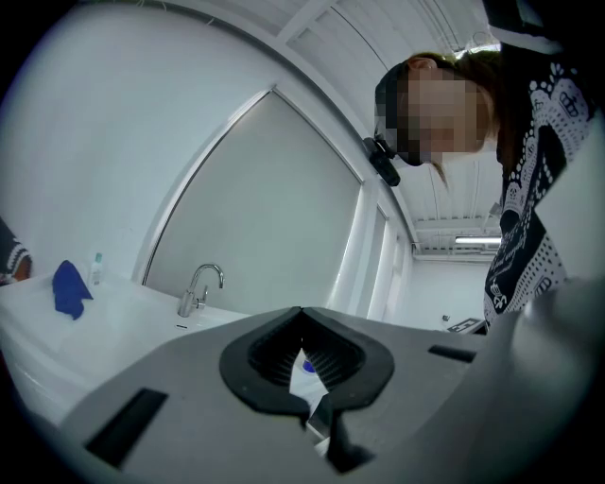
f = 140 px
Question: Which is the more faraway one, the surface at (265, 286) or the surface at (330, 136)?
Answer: The surface at (330, 136)

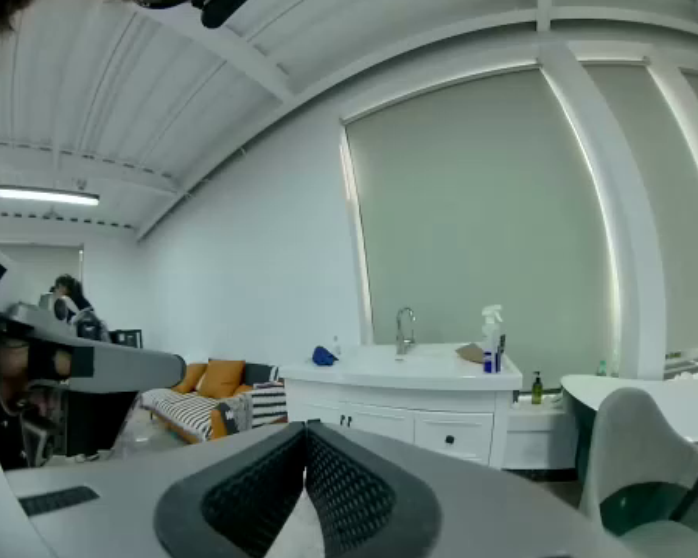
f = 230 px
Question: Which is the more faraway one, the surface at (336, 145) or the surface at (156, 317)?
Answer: The surface at (156, 317)

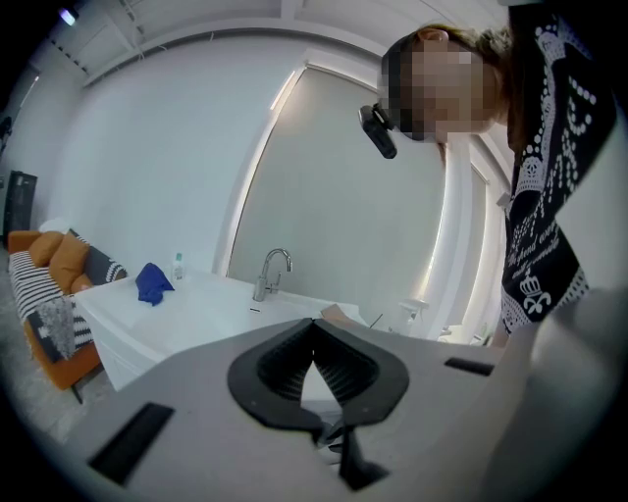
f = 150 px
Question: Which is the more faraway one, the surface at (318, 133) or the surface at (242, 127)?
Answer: The surface at (318, 133)

